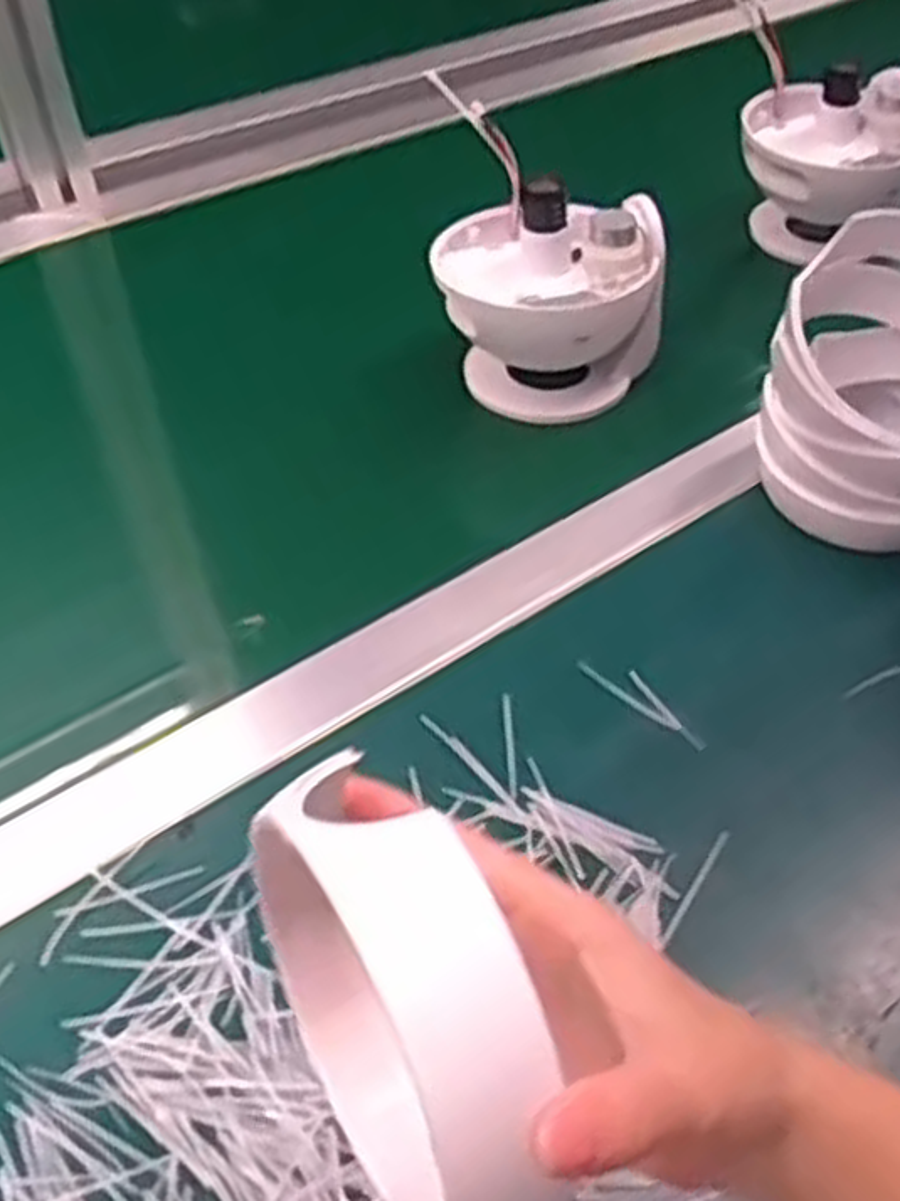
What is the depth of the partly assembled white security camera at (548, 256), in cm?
65.1
